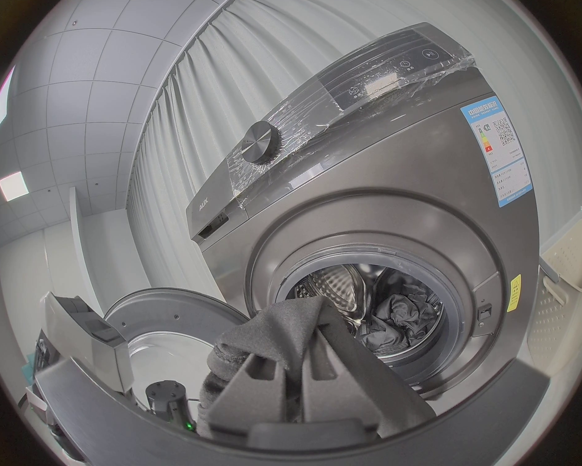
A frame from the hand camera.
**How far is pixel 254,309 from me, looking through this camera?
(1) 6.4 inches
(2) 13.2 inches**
2

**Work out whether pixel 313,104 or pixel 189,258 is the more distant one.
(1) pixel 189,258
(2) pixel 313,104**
1

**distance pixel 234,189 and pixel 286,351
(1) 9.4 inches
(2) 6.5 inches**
1

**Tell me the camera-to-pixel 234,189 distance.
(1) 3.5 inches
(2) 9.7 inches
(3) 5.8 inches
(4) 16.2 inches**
2

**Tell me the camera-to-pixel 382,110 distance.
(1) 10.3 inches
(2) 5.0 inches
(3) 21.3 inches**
2

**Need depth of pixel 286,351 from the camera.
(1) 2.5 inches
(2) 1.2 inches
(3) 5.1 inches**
1

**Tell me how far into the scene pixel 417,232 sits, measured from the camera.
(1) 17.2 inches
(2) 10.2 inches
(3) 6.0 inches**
3

